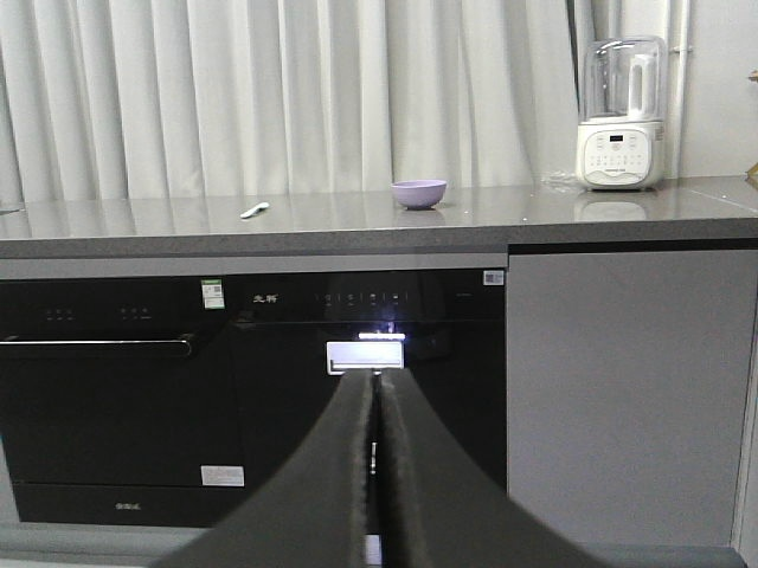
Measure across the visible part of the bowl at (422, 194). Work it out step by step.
Real size ~ 11.2 cm
Edges: (393, 194), (442, 194)
Size in pixels = 442 - 393 = 49 px
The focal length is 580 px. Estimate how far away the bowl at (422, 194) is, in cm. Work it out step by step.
Depth = focal length * real size / size in pixels = 580 * 11.2 / 49 = 132.6 cm
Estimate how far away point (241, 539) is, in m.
0.06
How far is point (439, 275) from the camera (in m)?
1.18
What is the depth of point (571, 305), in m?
1.16
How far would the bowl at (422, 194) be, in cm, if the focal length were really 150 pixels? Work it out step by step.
Depth = focal length * real size / size in pixels = 150 * 11.2 / 49 = 34.3 cm
